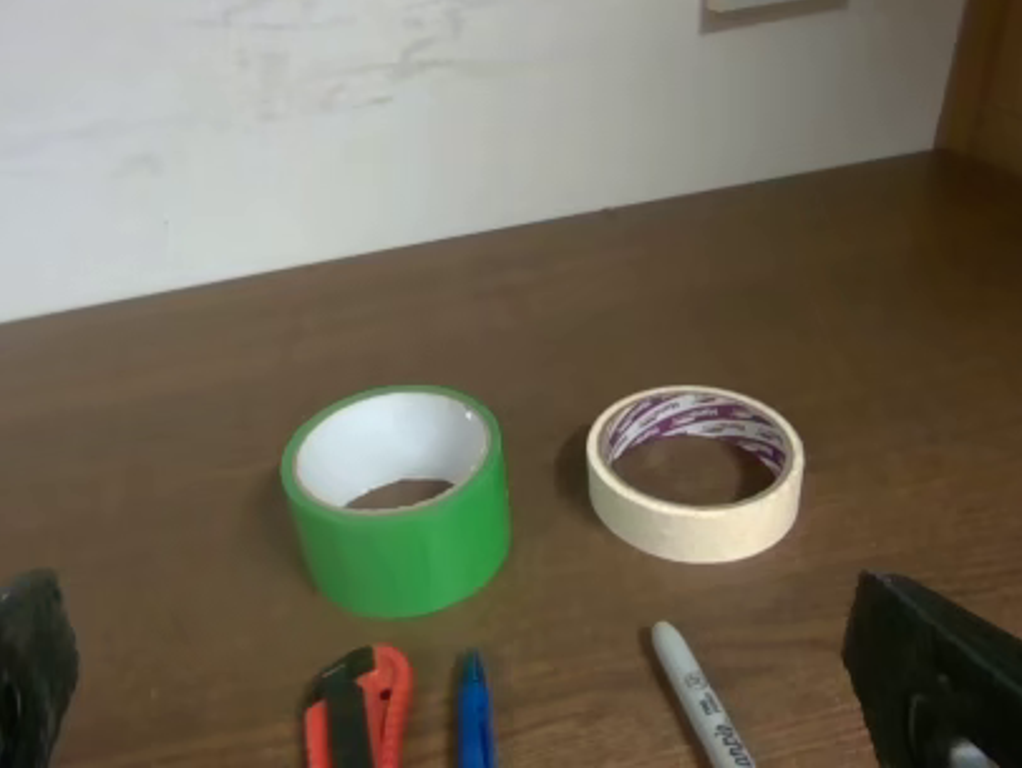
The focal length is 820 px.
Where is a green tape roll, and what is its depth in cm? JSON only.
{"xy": [398, 562], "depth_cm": 30.6}
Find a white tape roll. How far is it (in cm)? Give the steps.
Pixel: (683, 532)
Endpoints: (590, 474), (801, 474)
Size in pixels = 801 - 590 = 211 px
True size ≈ 8.4 cm
Depth = focal length * true size / size in pixels = 820 * 8.4 / 211 = 32.6 cm
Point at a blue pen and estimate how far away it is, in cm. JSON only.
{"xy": [477, 734], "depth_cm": 26.2}
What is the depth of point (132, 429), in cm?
45.6
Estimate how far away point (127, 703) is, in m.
0.298
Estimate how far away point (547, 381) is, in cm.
45.4
